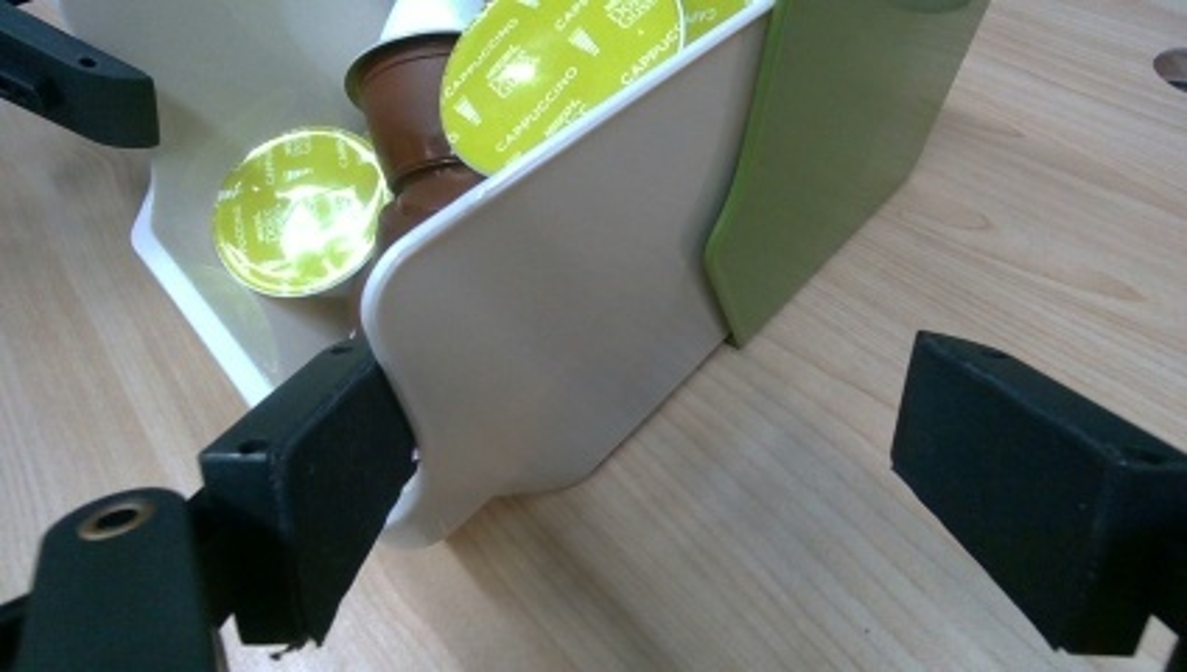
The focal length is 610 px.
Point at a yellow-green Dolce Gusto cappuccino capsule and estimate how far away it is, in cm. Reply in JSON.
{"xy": [303, 194], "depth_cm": 17.1}
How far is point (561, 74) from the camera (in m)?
0.12
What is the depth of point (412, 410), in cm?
8.6
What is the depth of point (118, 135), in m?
0.15
